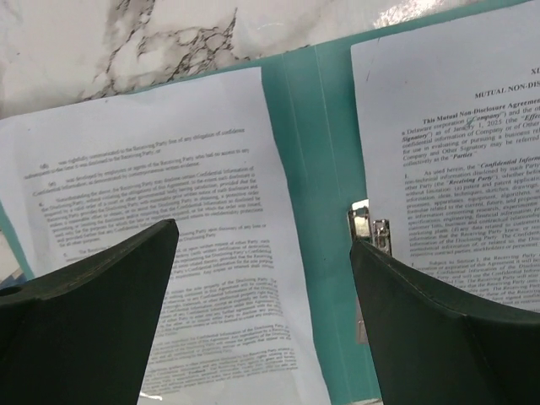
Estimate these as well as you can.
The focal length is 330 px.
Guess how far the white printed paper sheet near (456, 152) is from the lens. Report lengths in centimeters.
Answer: Looks like 21.0cm.
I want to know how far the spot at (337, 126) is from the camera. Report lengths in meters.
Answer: 0.216m or so.
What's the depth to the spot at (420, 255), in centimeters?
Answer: It's about 24.1cm away.
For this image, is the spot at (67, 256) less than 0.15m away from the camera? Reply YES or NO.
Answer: NO
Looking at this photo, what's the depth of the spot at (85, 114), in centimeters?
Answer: 24.0cm.
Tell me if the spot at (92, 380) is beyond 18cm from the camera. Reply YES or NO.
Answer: NO
